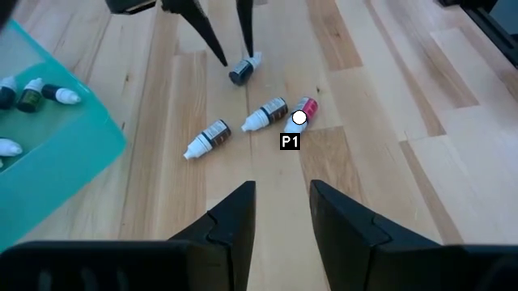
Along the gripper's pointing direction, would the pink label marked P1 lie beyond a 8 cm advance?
yes

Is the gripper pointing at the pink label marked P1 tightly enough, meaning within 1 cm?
no

